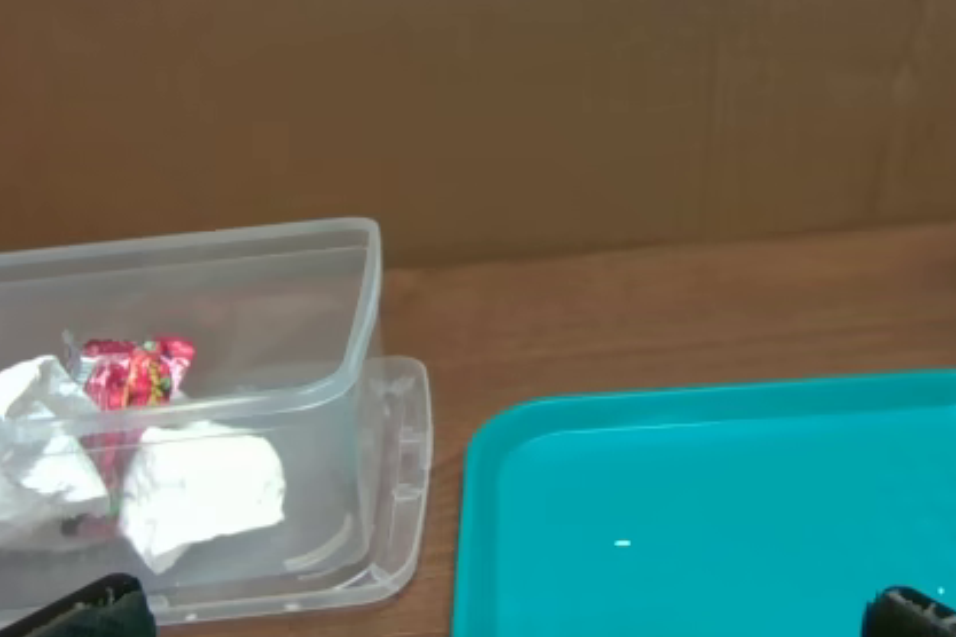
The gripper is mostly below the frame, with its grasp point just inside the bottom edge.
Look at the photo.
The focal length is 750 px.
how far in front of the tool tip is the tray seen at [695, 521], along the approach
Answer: About 7.8 in
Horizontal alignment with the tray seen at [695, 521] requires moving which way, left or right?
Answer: Right
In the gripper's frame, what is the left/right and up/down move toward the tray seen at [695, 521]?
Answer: Right: 3.3 in / down: 5.7 in
